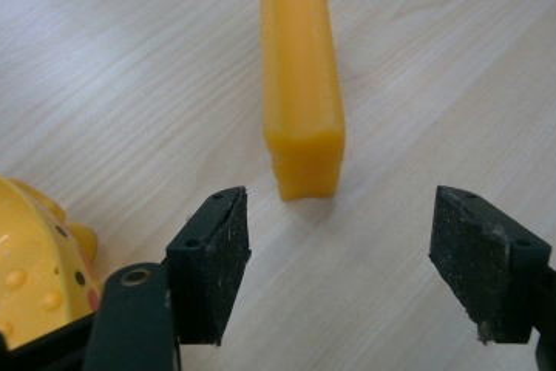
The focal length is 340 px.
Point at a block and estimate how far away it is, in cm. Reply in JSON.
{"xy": [301, 101], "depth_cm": 12.0}
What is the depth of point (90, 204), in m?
0.182
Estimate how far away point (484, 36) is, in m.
0.223
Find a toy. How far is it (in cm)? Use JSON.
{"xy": [23, 271], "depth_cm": 14.7}
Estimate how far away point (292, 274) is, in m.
0.166
